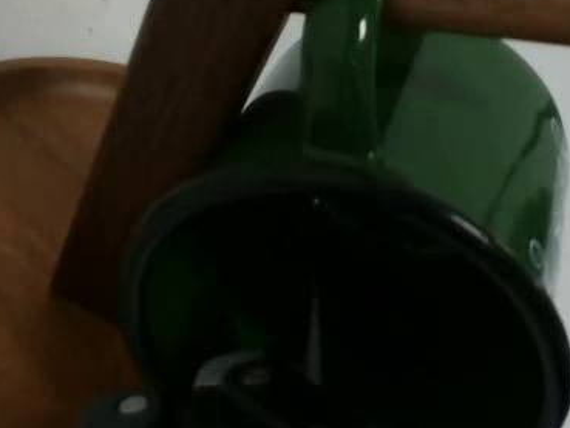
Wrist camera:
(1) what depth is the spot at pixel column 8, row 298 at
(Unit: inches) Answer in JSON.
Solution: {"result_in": 9.8}
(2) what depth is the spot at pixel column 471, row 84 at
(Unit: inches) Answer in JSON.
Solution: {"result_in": 7.4}
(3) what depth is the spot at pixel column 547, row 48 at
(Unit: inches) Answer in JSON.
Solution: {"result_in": 16.9}
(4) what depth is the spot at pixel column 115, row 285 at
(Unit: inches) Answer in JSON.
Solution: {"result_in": 9.5}
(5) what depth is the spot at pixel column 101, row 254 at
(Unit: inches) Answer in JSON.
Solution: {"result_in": 9.2}
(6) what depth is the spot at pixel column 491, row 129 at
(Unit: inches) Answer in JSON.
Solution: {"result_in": 7.2}
